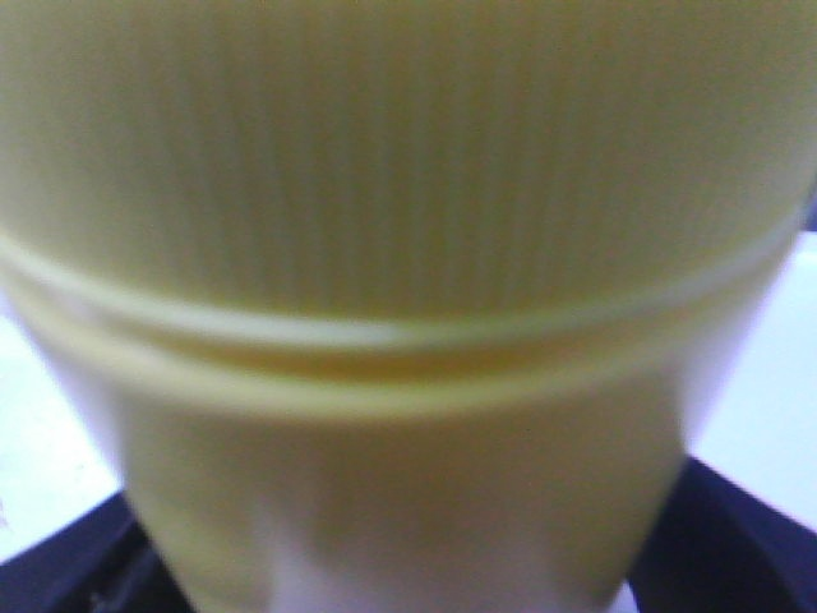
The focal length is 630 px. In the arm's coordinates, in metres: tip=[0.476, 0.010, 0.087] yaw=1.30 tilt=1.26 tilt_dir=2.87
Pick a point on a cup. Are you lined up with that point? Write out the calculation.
Cup: at (387, 286)
Spot straight below the gripper: (420, 464)
Gap right in the picture ≈ -0.005 m
Gap up in the picture ≈ 0.014 m
Picture right, in the arm's axes = (cos(yaw), sin(yaw)) = (cos(1.30), sin(1.30)) = (0.267, 0.964)
Picture up, in the arm's axes = (-sin(yaw), cos(yaw)) = (-0.964, 0.267)
Move = gap right × picture right + gap up × picture up = -0.005 × (0.267, 0.964) + 0.014 × (-0.964, 0.267) = (-0.015, -0.001) m
Goal = tip + move = (0.476, 0.010) + (-0.015, -0.001) = (0.461, 0.009) m
Length of the move = √((-0.015)² + (-0.001)²) = 0.015 m
Lined up (within 0.02 m)? 0.015 < 0.02, so yes
